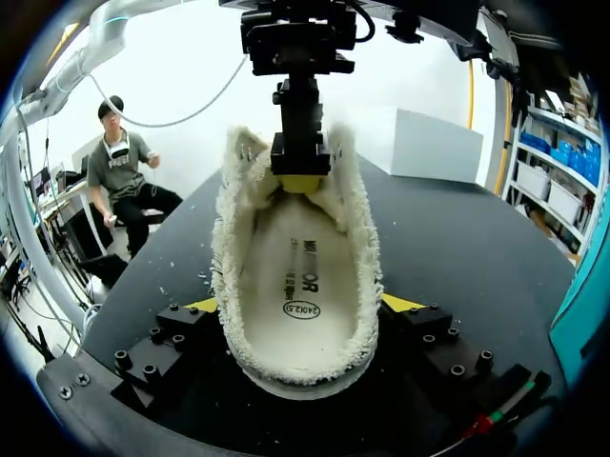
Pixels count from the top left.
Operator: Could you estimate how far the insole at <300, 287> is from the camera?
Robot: 4.1 in.
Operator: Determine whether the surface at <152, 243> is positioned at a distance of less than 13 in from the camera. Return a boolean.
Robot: True
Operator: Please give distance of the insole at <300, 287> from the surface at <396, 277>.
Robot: 3.3 in.
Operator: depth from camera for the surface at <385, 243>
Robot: 7.2 in.
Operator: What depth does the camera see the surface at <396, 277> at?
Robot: 5.6 in.
